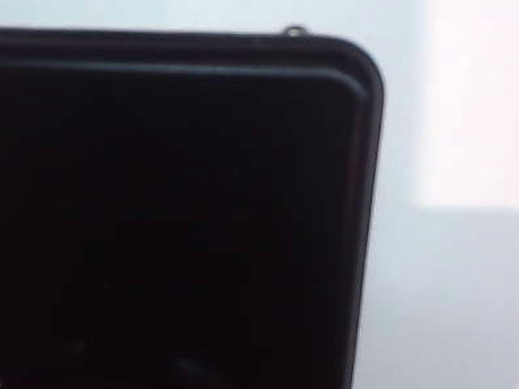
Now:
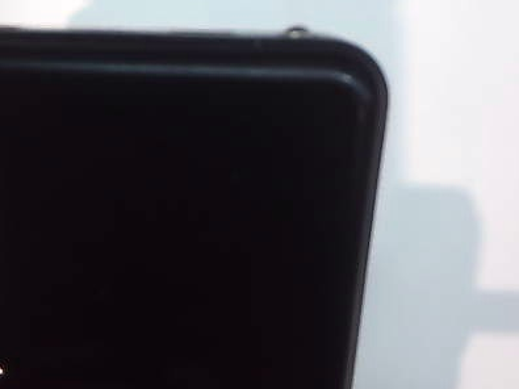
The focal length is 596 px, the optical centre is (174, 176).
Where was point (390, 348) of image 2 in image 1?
[425, 342]
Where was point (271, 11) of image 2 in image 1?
out of view
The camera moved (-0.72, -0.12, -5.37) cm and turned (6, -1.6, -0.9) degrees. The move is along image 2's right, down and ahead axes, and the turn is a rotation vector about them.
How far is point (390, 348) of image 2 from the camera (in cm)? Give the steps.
Same point in image 1: (425, 342)
Lens distortion: small
Without the rotation = (425, 342) rotated by (-6, 1.6, 0.9) degrees = (451, 418)
Shift in y = 418 - 348 = 70 px
Pixels from centre = 418 - 176 = 242 px
Depth = (focal length · move down - pixels from centre · move ahead) / shift = (596 · (-0.12) - 242 · (-5.37)) / 70 = (-71.52 - (-1299.54)) / 70 = 1228.02 / 70 = 17.5 cm
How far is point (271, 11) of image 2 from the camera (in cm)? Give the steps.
Same point in image 1: out of view, so can't triangulate
Estimated depth ≈ 16.5 cm
